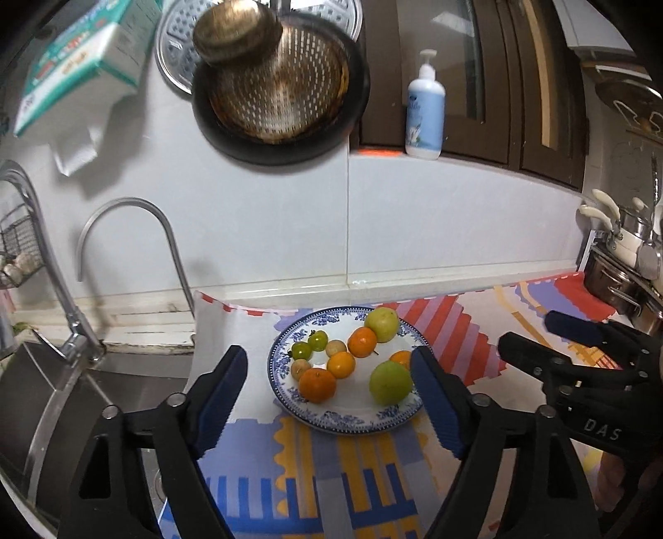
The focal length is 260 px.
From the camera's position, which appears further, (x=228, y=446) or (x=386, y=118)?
(x=386, y=118)

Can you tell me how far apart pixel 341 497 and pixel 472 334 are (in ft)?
1.022

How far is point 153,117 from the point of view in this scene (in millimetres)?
237

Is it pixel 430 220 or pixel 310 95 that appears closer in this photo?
pixel 310 95

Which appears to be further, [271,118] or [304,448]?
[271,118]

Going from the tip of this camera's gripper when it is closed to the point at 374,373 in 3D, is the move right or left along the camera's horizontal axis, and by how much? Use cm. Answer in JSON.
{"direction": "right", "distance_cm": 5.0}

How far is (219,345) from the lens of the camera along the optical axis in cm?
32.8

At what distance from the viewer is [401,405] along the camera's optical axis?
0.253 metres

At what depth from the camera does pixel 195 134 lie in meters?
0.266

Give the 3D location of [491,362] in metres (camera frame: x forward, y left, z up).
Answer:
(0.305, -0.238, -0.118)

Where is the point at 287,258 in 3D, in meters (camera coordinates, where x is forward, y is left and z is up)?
(0.382, 0.063, 0.035)

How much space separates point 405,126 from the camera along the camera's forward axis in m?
0.356

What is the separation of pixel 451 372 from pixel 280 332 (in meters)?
0.251

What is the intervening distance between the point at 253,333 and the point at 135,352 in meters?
0.231

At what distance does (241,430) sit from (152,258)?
29.9cm

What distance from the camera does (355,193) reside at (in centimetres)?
34.4

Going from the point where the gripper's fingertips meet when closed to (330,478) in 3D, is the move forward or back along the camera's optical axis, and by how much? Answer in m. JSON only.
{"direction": "forward", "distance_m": 0.060}

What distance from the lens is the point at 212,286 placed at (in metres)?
0.387

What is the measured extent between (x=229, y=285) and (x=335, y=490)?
328 millimetres

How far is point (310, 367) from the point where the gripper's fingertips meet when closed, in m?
0.178

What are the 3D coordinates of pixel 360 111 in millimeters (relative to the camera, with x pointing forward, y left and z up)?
(272, -40, 217)

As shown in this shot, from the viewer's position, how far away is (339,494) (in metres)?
0.175

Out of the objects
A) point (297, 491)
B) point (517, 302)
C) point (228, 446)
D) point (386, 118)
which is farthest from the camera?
point (517, 302)

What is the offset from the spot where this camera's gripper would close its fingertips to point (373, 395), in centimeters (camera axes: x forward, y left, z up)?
(12.6, -5.0, -9.0)

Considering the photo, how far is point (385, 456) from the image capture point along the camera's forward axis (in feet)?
0.685

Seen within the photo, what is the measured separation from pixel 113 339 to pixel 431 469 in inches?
21.23

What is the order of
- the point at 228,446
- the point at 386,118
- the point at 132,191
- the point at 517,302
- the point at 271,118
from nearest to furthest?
the point at 228,446, the point at 271,118, the point at 132,191, the point at 386,118, the point at 517,302
